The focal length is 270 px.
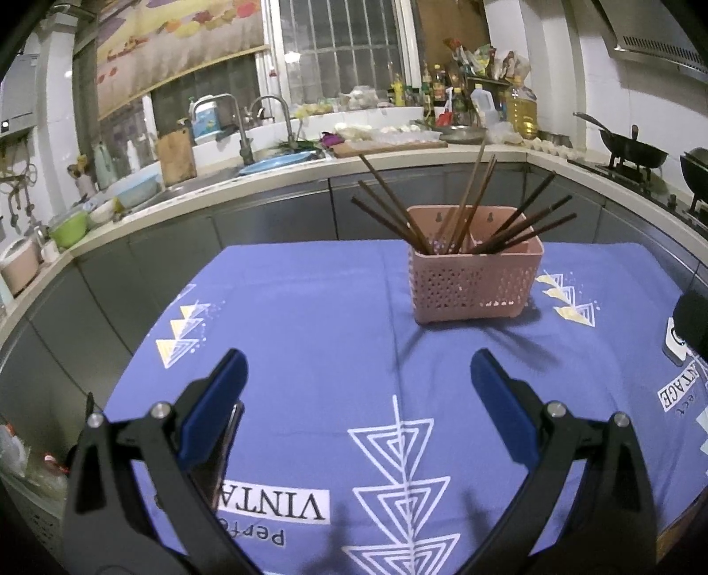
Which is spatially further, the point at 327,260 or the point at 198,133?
the point at 198,133

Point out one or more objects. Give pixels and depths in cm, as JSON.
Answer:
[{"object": "blue printed tablecloth", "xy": [309, 335], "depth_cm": 34.0}, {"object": "pink perforated basket", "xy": [476, 283], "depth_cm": 29.0}]

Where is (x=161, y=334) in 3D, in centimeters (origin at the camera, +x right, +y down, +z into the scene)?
(-32.0, 8.7, 35.4)

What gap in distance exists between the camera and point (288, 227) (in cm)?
80.2

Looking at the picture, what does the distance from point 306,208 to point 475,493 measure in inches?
30.67

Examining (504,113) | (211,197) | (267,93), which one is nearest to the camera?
(211,197)

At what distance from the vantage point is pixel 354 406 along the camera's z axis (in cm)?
25.6

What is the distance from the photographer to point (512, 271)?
276mm

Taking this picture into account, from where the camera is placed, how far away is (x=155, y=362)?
308mm

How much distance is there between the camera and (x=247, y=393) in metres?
0.27

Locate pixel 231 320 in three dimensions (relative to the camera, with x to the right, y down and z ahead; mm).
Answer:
(-189, 60, 374)

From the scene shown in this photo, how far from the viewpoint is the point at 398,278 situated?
16.47 inches

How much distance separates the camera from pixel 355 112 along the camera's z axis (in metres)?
1.09

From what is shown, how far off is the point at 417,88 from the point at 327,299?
4.162 feet

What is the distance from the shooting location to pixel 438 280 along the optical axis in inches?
11.46

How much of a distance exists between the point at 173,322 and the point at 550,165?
111.8 cm

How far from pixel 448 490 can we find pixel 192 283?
0.53m

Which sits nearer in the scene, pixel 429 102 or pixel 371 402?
pixel 371 402
